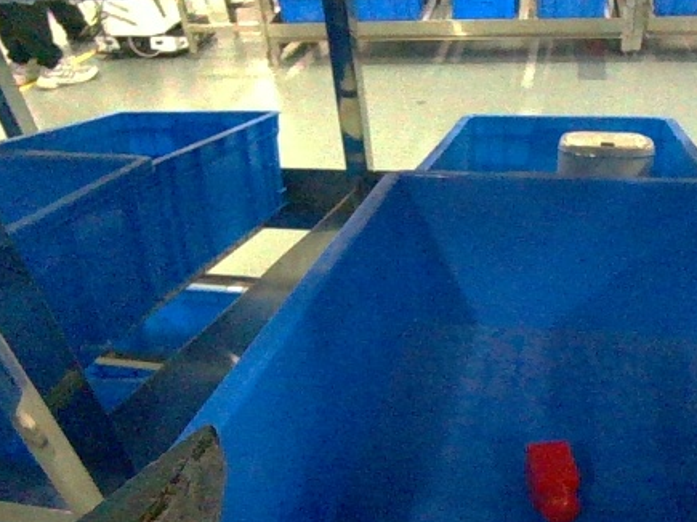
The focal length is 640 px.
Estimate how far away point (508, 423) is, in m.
0.562
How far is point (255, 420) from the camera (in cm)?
33.2
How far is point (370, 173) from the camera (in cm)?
109.1
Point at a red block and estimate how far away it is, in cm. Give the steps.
Position in the image: (555, 481)
Edge pixels: (528, 485), (581, 482)
Span in the image = sqrt((581 - 528)**2 + (485 - 482)**2) = 53 px
Actual span ~ 3.7 cm
Distance from the camera = focal length * actual span / span in the image = 640 * 3.7 / 53 = 44.7 cm
